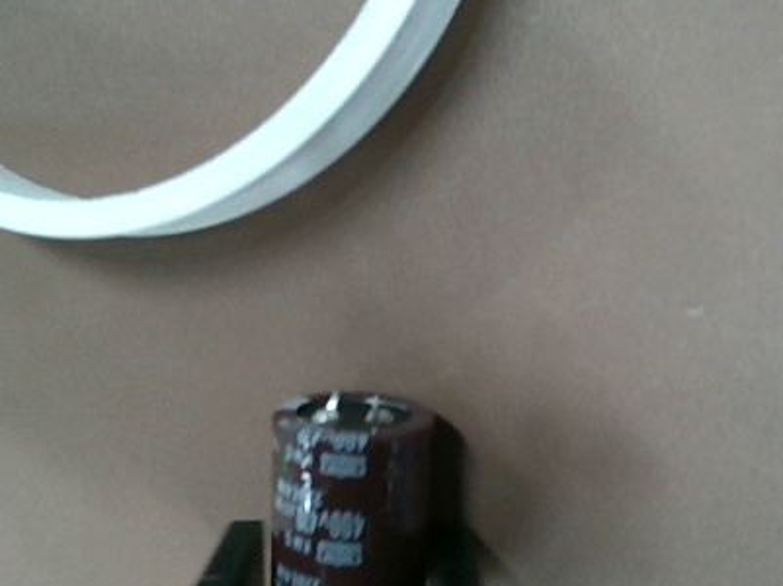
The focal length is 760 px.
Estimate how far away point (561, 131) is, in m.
0.139
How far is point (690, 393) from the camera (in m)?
0.138
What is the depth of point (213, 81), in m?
0.158
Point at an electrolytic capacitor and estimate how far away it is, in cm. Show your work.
Location: (350, 534)
Endpoints: (272, 531), (426, 537)
Size in pixels = √((426 - 272)² + (537 - 531)²) = 154 px
Real size ≈ 2.7 cm
Distance = focal length · real size / size in pixels = 760 · 2.7 / 154 = 13.3 cm
